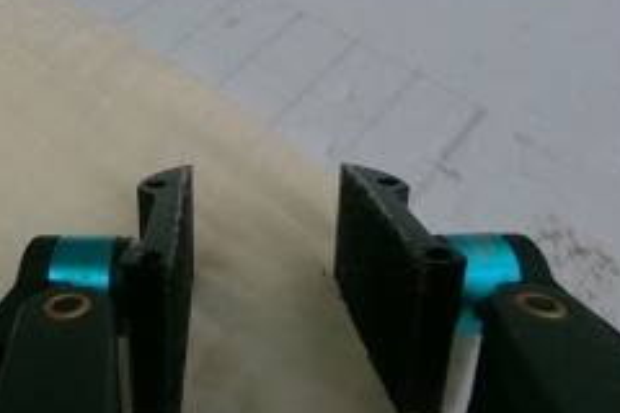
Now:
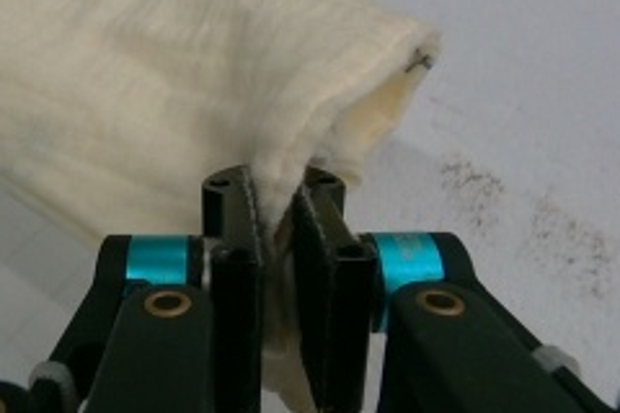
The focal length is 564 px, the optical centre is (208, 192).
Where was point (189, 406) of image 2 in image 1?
on the gripper
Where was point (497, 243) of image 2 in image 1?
hidden
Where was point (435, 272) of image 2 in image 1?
on the gripper
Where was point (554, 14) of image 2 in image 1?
out of view
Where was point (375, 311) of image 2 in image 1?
on the gripper
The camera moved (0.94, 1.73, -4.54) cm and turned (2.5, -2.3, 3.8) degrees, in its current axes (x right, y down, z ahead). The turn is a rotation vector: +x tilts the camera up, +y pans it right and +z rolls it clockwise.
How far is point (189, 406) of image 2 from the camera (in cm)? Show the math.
In image 1: it moves with the camera, so can't triangulate
Depth ≈ 5.3 cm
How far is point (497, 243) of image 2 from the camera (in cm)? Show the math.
In image 1: hidden, so can't triangulate
Depth ≈ 15.2 cm
